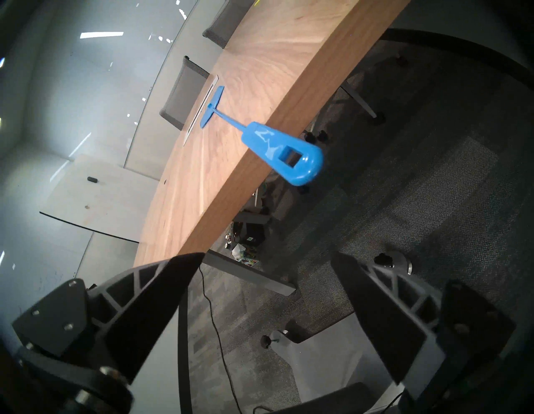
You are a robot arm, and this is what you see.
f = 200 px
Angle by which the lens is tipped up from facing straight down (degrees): 58
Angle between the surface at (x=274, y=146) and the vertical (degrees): 85
